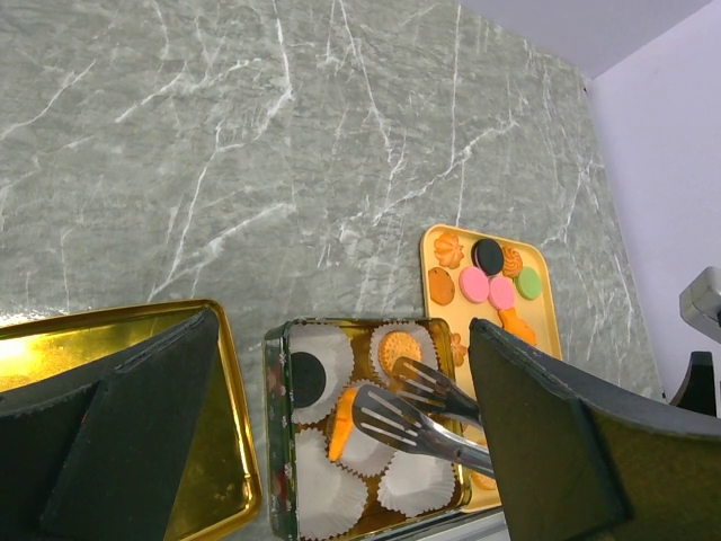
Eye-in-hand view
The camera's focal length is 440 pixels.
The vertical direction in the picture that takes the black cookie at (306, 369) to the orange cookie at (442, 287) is up.
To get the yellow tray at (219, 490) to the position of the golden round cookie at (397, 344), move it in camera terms 0.144 m to the right, 0.095 m up and 0.103 m forward.
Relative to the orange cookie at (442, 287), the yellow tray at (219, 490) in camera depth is closer.
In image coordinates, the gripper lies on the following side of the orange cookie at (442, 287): left.
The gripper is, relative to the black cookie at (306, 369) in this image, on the right.
